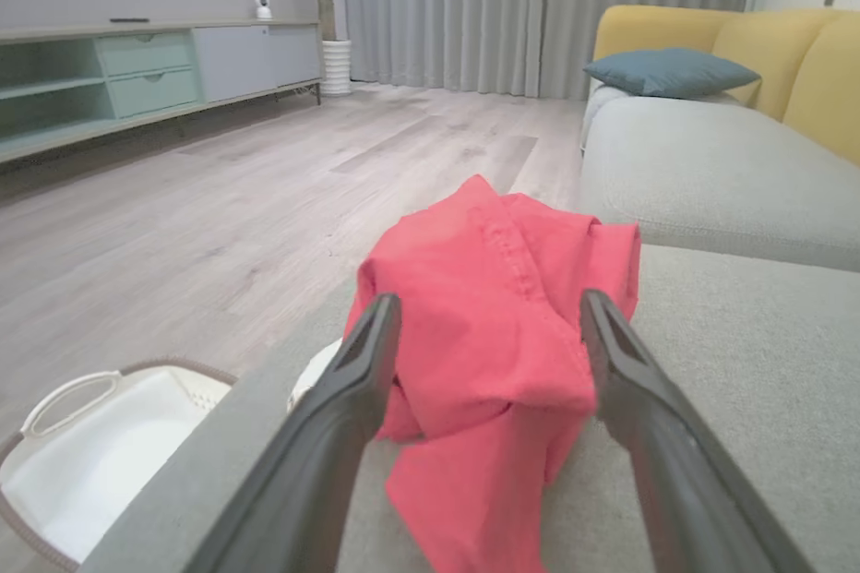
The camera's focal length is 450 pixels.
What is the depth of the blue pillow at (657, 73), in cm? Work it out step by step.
Real size ≈ 60.8 cm
Endpoints: (588, 73), (756, 73)
Apparent size = 756 - 588 = 168 px
Distance from the camera = focal length · real size / apparent size = 450 · 60.8 / 168 = 162.9 cm
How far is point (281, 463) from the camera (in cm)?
6.3
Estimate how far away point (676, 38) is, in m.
2.50
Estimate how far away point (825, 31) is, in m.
1.29
